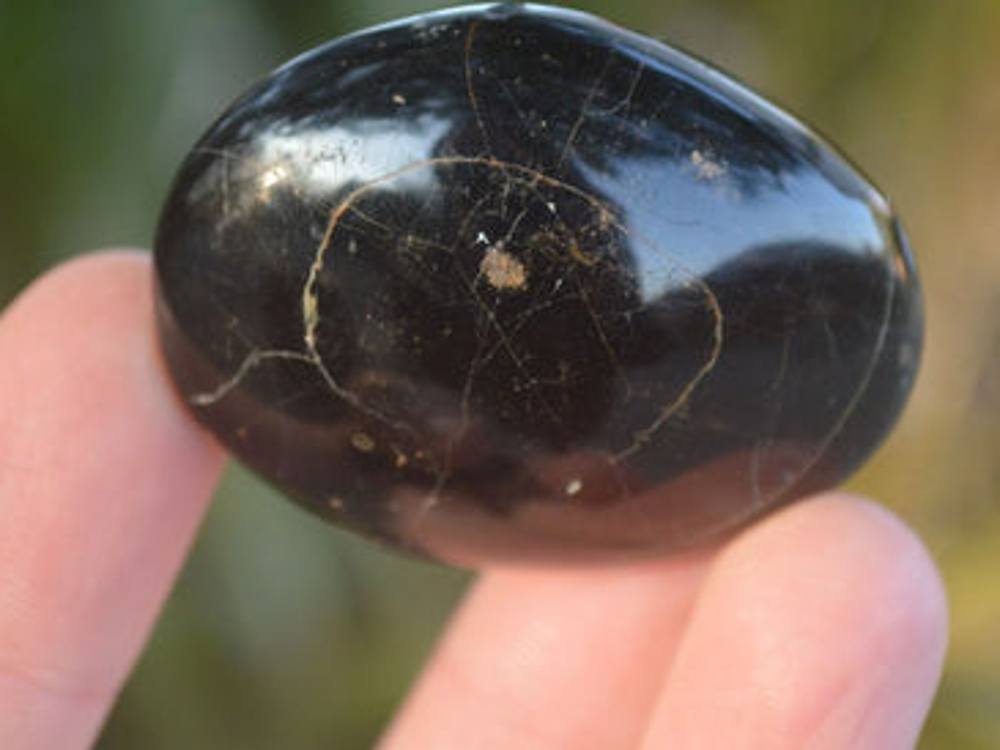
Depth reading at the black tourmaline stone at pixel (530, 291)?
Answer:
5.8 inches.
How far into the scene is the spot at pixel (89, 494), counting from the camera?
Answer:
6.1 inches.
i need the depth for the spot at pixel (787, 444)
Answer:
6.0 inches.
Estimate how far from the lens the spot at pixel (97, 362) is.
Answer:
6.2 inches.
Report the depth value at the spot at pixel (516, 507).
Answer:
6.0 inches.
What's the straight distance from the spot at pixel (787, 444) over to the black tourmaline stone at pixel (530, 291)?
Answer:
0.9 inches.
